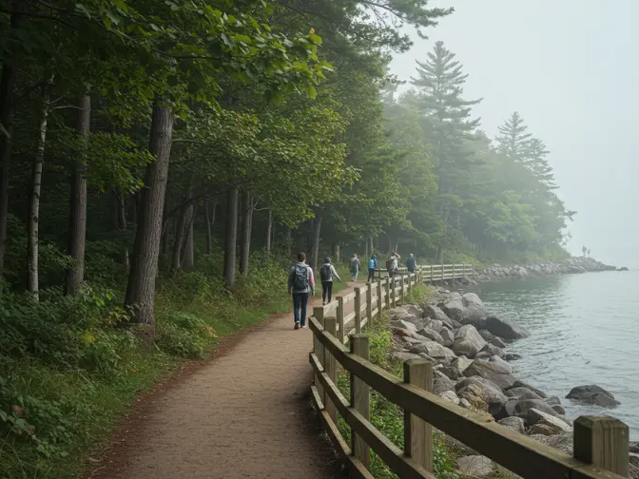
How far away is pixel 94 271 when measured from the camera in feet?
48.6

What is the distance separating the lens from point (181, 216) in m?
18.9

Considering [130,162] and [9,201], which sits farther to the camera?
[9,201]

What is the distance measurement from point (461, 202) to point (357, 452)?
174 feet

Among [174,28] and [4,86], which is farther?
[4,86]

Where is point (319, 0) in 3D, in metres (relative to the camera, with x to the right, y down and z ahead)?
(0.02, -7.57, 16.91)

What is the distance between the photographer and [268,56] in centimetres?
522

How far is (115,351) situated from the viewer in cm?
895

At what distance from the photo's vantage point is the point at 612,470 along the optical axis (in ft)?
6.61

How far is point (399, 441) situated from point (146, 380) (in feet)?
15.9

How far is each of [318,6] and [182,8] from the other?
13.5m

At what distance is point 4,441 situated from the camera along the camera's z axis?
4.84m

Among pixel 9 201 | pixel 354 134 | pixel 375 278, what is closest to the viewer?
pixel 9 201

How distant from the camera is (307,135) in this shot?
667 inches

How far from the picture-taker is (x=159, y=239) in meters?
11.4

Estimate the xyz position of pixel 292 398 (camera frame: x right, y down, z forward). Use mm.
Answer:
(-413, 2435, 8163)

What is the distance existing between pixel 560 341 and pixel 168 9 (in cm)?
1923

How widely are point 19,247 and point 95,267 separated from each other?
2.29 m

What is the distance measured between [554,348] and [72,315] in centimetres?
1668

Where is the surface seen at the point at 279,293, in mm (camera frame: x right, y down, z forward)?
(-1649, 2196, 21825)

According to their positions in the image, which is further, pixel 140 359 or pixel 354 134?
pixel 354 134

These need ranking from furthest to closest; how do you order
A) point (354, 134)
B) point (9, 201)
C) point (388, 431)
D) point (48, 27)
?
1. point (354, 134)
2. point (9, 201)
3. point (388, 431)
4. point (48, 27)

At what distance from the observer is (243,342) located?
42.9 ft
